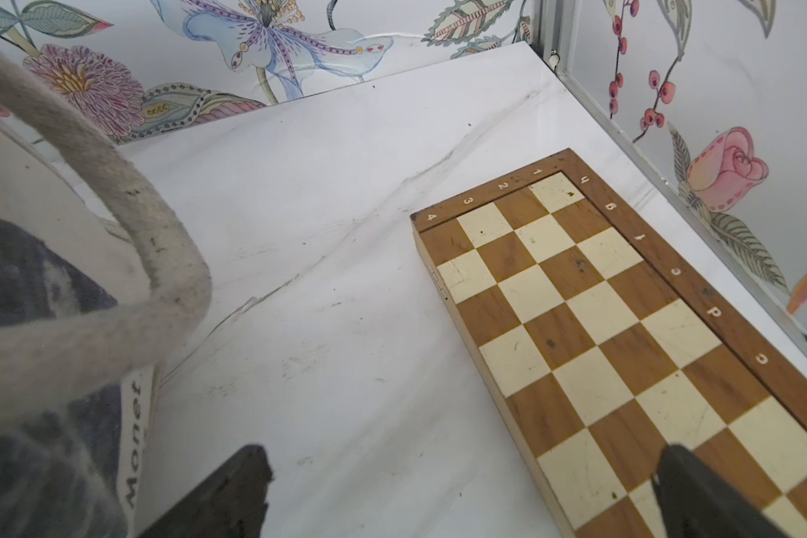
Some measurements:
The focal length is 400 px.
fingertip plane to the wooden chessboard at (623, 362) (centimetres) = 8.2
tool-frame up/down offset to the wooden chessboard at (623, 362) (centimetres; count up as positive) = -4.2
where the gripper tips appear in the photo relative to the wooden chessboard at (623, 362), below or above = below
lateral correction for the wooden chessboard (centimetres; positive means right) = +7.5
